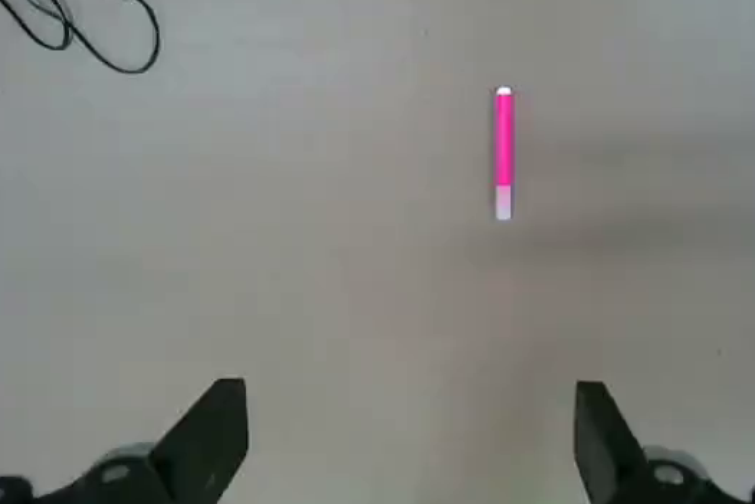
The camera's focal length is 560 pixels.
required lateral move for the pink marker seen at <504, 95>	Right
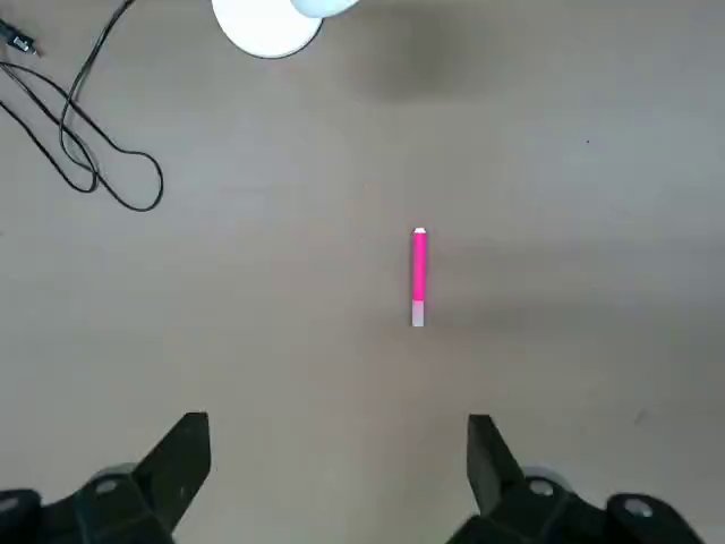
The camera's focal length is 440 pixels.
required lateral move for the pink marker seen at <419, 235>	Right
